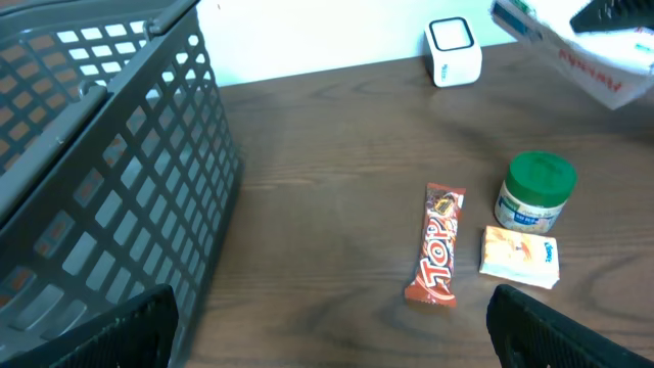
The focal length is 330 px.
Query: The red TOP candy bar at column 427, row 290 and the green lid, which one is more close to the robot fingers? Return JSON.
Result: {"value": "red TOP candy bar"}
